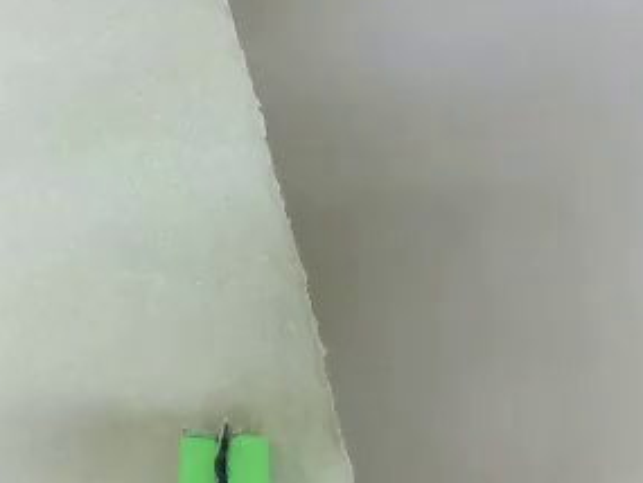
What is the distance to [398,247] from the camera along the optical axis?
0.911ft

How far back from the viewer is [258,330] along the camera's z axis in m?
0.148

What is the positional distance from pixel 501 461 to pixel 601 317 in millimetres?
64

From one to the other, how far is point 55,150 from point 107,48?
0.069 feet

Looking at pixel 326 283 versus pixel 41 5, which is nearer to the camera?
pixel 41 5

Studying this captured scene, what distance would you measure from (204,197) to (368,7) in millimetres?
140

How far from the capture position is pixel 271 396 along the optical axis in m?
0.151

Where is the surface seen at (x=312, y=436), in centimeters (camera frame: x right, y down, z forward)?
(-0.1, 3.6, 15.2)

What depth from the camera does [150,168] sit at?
143 mm

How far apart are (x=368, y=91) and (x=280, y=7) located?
0.128ft

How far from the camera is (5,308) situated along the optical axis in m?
0.152

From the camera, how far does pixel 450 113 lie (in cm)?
26.8

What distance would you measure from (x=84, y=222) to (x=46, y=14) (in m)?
0.039

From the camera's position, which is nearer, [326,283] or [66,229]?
[66,229]

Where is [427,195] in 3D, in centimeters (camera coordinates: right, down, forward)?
(3.6, -1.5, 27.4)

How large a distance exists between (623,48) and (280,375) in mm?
181

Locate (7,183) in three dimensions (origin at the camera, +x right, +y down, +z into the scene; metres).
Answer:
(-0.058, -0.011, 0.145)

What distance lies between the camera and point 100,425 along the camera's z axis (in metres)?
0.155

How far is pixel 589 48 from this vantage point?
10.34 inches

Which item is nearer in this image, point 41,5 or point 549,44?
point 41,5

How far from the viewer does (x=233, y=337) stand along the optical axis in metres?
0.149
